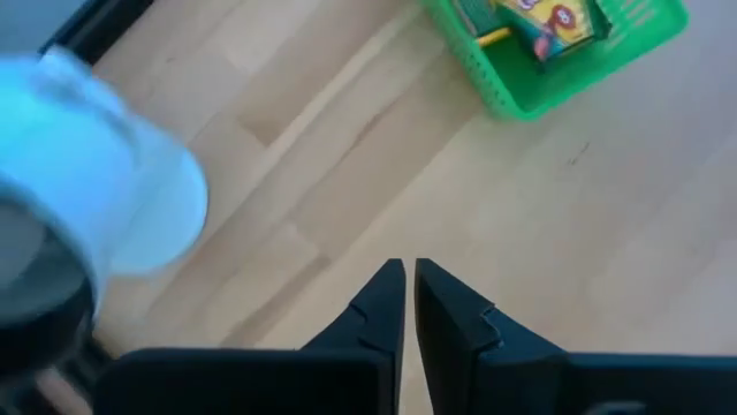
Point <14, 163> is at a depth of 0.121m.
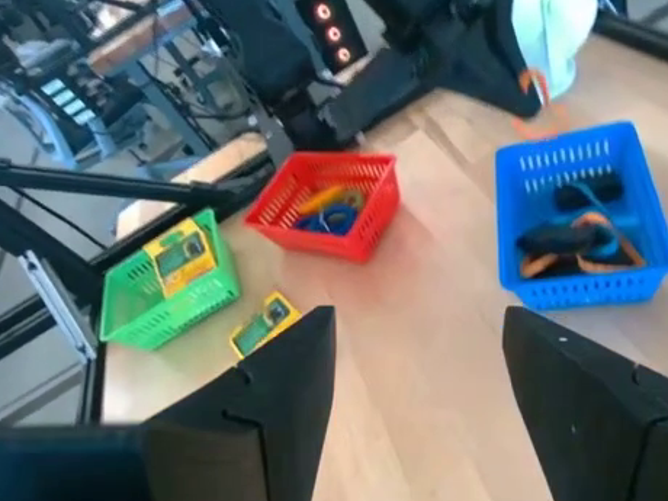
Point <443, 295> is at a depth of 0.415m.
